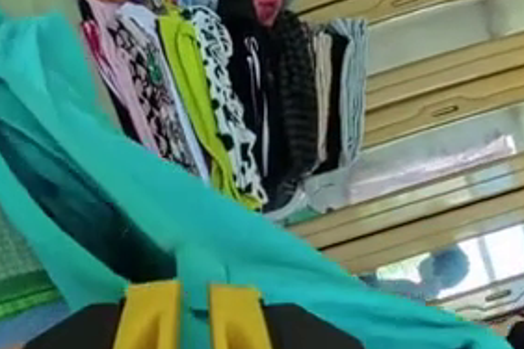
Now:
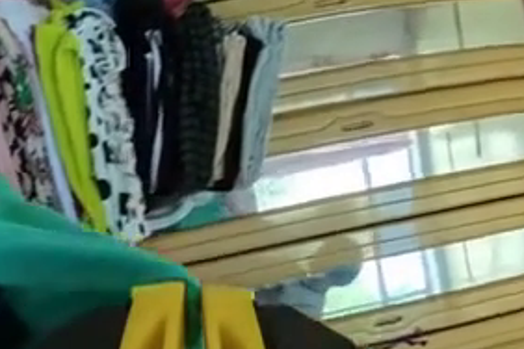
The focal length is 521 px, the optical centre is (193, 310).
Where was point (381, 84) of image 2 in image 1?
[464, 70]
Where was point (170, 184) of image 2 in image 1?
[280, 168]
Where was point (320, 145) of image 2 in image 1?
[415, 132]
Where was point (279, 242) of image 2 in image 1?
[387, 226]
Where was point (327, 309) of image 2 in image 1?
[438, 287]
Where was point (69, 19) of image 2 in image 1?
[184, 13]
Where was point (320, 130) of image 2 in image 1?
[413, 118]
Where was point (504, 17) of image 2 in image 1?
out of view
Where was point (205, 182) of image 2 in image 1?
[312, 164]
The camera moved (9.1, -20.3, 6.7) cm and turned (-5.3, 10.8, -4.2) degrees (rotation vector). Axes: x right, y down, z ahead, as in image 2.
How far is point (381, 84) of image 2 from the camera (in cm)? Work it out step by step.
In image 1: (464, 70)
Lens distortion: too large to triangulate
Depth by eye ~ 194.1 cm
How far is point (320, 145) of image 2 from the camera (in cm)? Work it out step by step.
In image 1: (415, 132)
Lens distortion: too large to triangulate
Depth by eye ~ 203.6 cm
